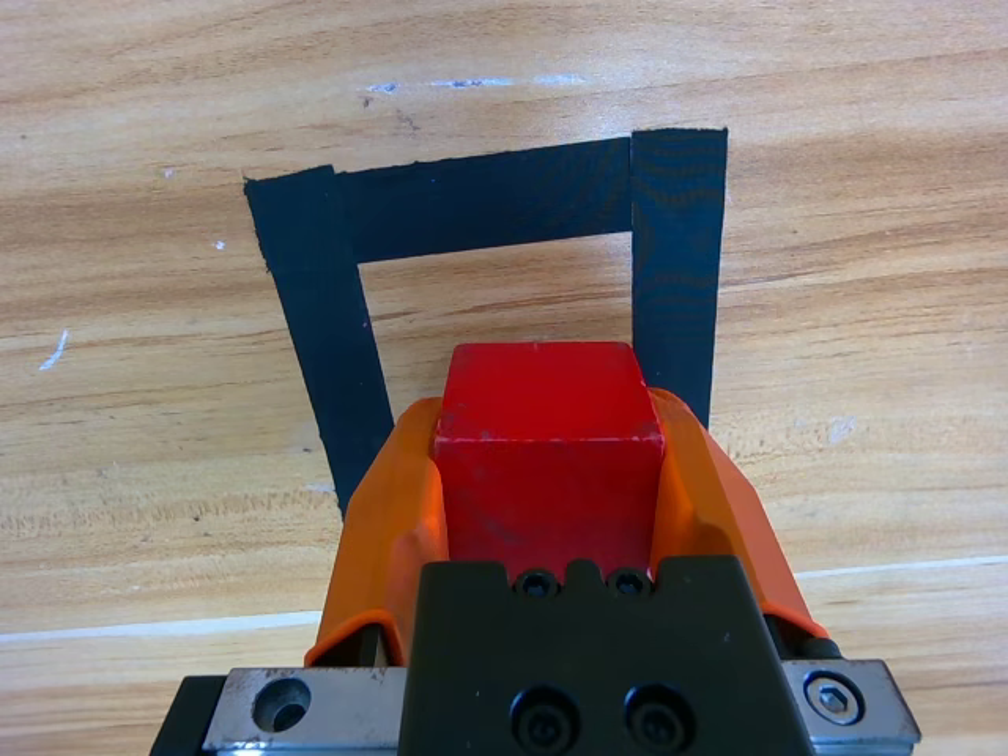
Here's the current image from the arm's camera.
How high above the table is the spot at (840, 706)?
Its height is 92 millimetres.
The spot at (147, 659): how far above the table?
Its height is 0 millimetres.
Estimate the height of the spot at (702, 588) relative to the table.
Its height is 83 millimetres.
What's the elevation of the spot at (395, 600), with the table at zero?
It's 74 millimetres up.
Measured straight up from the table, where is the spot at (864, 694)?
It's 92 millimetres up.
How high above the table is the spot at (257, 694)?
Its height is 89 millimetres.
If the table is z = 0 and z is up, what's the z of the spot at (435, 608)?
It's 85 millimetres up.
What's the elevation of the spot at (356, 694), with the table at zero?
It's 90 millimetres up.
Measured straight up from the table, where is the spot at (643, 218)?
It's 0 millimetres up.
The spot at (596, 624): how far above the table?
It's 88 millimetres up.
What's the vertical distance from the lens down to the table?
The camera is at 137 millimetres.
